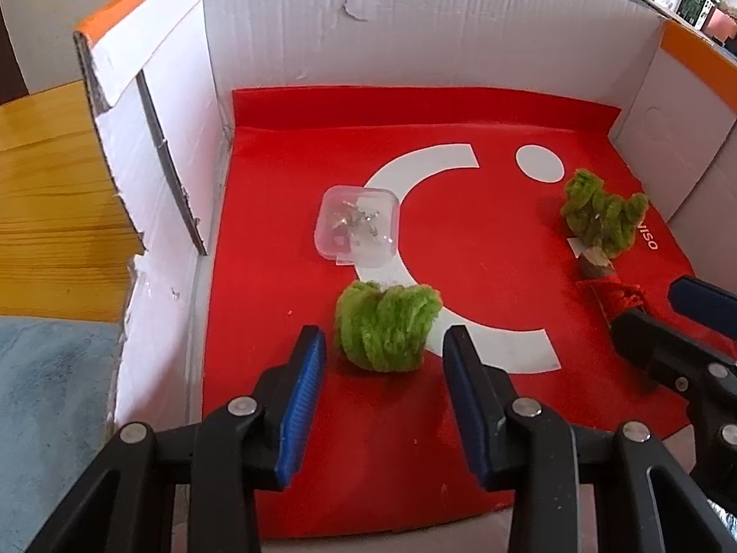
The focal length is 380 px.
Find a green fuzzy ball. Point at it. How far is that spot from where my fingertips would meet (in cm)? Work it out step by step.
Where the fingertips would meet: pixel (382, 338), depth ≈ 13.1 cm
Green fuzzy ball: pixel (381, 328), depth ≈ 11.4 cm
Ahead = object depth - fingertip depth = 11.4 - 13.1 = -1.7 cm
Right of the fingertips ≈ -0.1 cm
Down from the fingertips ≈ -0.7 cm
Straight-line distance = √(ahead² + right² + down²) = √((-1.7)² + (-0.1)² + (-0.7)²) = 1.8 cm
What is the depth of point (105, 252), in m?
0.155
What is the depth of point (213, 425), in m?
0.069
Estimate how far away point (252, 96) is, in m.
0.186
